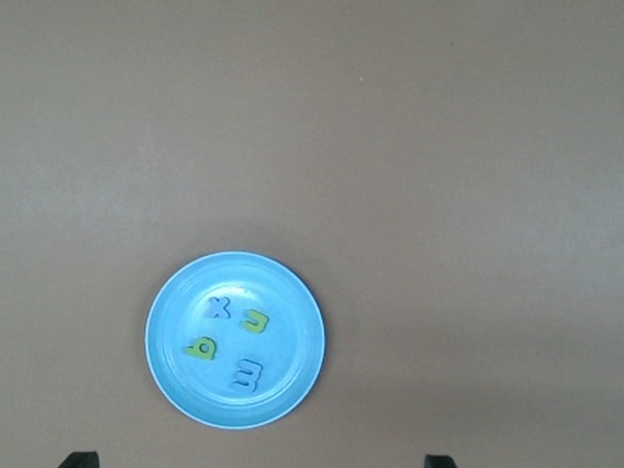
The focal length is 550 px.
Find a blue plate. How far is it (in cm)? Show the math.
Location: (237, 335)
Opposite edges: (146, 340), (324, 340)
Size in pixels = 324 - 146 = 178 px
Physical size: about 19.9 cm
Depth = focal length * physical size / size in pixels = 550 * 19.9 / 178 = 61.5 cm
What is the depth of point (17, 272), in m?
0.63
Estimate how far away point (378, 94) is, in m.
0.63
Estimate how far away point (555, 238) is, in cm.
63.5
